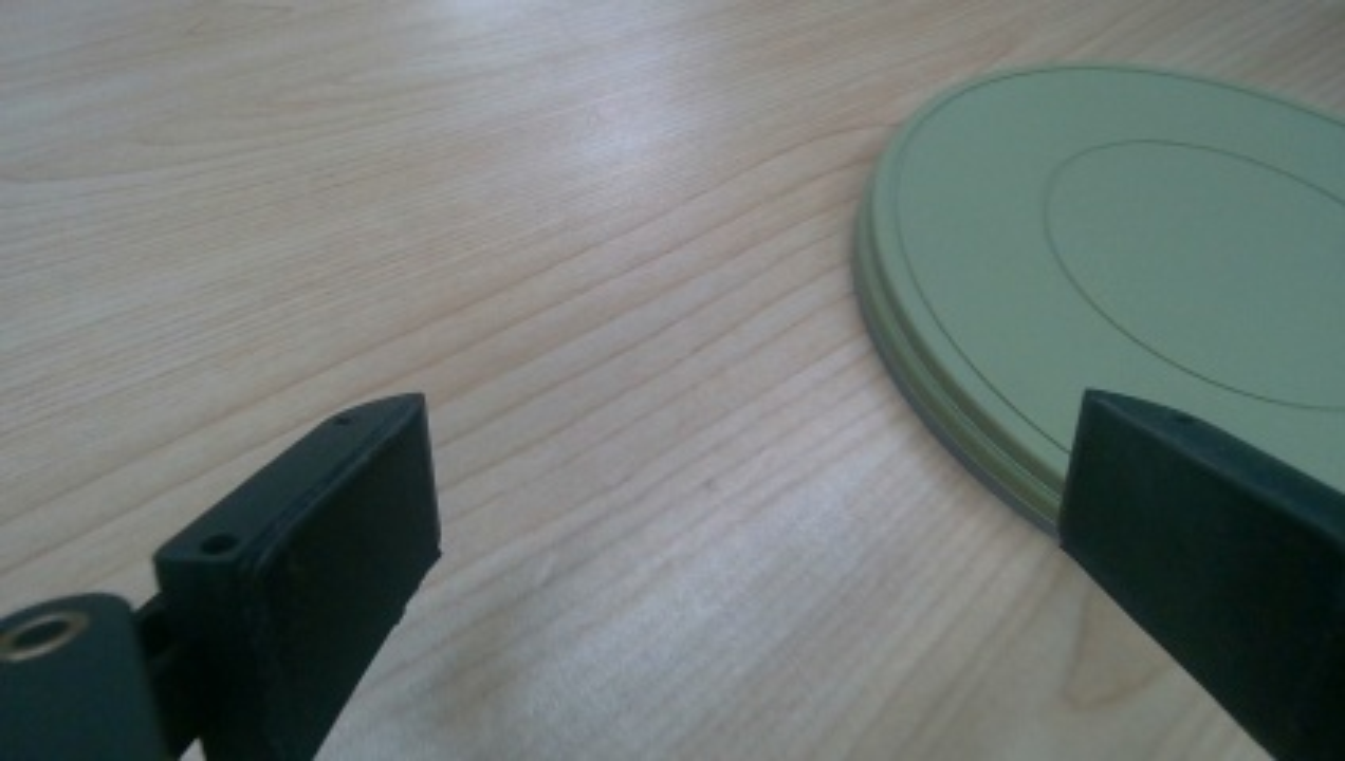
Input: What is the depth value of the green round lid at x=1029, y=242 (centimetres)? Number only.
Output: 15.6
